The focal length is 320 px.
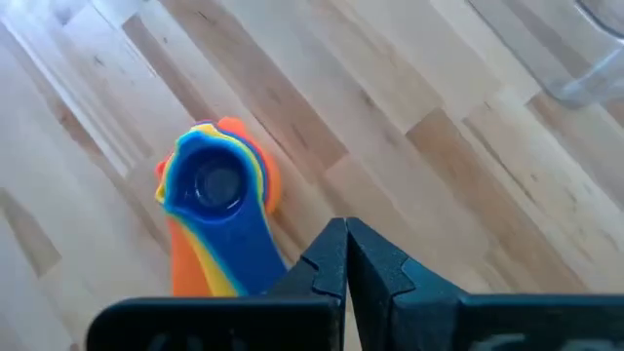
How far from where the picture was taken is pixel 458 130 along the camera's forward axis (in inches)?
10.41

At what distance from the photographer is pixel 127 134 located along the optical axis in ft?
0.96

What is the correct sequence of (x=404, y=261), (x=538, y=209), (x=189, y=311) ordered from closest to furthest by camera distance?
(x=189, y=311) → (x=404, y=261) → (x=538, y=209)

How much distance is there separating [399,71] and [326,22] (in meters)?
0.08

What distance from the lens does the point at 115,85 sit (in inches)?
11.63

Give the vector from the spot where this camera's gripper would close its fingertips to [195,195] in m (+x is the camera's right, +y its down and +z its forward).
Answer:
(-0.095, -0.005, 0.109)

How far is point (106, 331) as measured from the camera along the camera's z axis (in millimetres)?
35

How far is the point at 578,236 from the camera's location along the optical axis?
0.832ft

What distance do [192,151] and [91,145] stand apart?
15.7 cm

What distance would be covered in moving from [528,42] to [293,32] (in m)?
0.20

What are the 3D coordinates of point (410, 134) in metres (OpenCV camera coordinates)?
(0.079, -0.036, 0.268)

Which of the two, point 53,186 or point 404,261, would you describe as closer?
point 404,261

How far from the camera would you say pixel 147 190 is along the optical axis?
0.952 ft

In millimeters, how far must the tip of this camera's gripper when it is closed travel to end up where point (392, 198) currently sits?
168

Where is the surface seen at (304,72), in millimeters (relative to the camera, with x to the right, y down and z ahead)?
(-12, -92, 278)

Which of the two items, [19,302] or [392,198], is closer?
[392,198]

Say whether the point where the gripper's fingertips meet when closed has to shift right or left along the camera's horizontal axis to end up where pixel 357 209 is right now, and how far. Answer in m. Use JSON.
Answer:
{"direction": "right", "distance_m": 0.023}

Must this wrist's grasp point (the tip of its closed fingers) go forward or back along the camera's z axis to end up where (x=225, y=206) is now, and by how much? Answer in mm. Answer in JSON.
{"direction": "forward", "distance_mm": 104}

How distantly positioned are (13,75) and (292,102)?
0.913ft

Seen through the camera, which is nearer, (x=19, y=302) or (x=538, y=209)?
(x=538, y=209)

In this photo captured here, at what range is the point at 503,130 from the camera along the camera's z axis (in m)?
0.26

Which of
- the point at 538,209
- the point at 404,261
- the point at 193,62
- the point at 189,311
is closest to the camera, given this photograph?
the point at 189,311

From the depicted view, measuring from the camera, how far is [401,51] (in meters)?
0.27

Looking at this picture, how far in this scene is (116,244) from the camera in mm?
292

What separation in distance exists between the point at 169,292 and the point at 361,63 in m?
0.27

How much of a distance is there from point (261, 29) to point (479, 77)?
0.634 ft

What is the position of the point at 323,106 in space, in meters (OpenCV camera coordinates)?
(0.005, -0.061, 0.276)
